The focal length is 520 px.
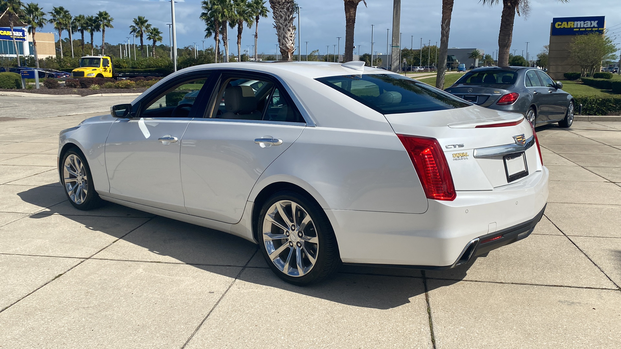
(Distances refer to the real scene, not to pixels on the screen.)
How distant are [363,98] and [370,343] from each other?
1680 mm

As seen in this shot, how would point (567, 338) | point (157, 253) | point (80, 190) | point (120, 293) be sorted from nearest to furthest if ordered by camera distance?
1. point (567, 338)
2. point (120, 293)
3. point (157, 253)
4. point (80, 190)

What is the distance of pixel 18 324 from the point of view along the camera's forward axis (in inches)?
132

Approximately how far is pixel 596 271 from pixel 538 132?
9878 mm

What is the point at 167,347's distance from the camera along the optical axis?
121 inches

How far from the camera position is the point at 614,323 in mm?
3311

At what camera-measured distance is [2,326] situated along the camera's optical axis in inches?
131

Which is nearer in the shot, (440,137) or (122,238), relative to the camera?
(440,137)

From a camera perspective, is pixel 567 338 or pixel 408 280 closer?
pixel 567 338

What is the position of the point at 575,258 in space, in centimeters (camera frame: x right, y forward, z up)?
(227, 446, -72)

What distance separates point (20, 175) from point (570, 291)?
7.45 metres

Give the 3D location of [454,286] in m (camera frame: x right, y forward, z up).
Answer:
(1.08, 3.91, -0.85)

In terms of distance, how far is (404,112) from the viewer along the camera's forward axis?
3.62 metres

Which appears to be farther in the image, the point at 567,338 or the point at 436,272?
the point at 436,272

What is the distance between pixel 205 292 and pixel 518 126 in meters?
2.58

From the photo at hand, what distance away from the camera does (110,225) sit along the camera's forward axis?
17.6 feet

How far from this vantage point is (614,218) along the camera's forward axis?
5.62 meters

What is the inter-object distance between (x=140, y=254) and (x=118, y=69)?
59.1 m

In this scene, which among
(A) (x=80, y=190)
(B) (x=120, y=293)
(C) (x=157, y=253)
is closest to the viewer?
(B) (x=120, y=293)

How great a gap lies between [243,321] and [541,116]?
11008 millimetres

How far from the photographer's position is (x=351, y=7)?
22969mm

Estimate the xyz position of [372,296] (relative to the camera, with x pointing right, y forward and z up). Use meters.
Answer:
(0.45, 3.76, -0.88)

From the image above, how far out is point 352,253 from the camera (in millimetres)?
3506
